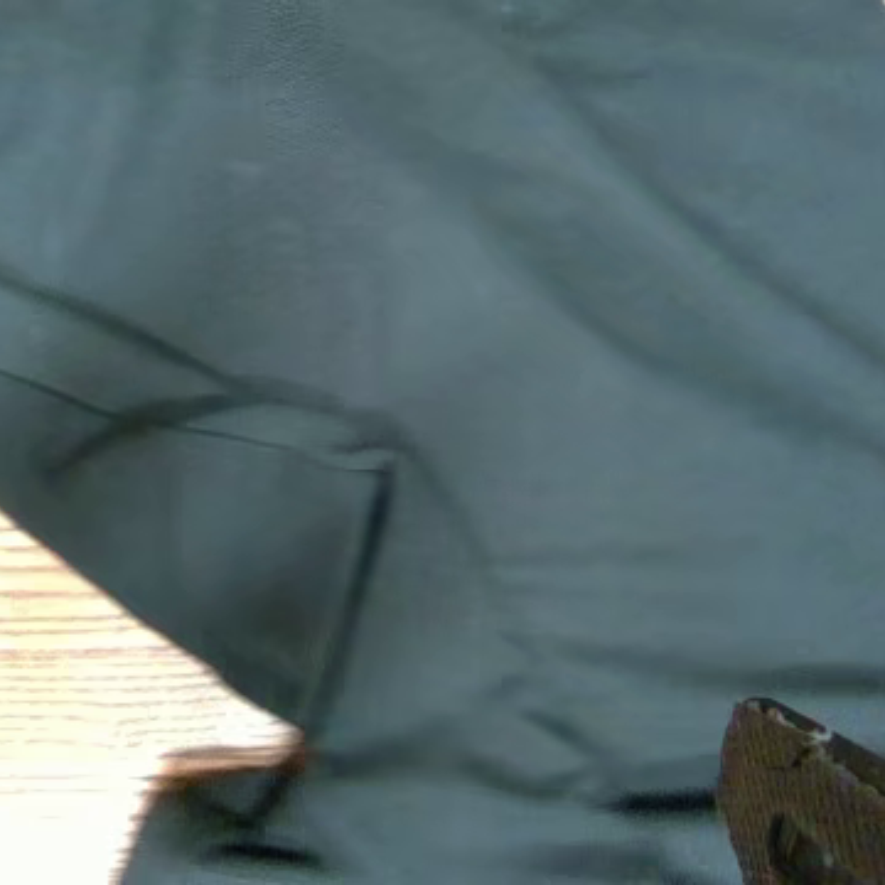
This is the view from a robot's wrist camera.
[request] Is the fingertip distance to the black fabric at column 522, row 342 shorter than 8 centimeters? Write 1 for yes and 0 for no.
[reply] 0
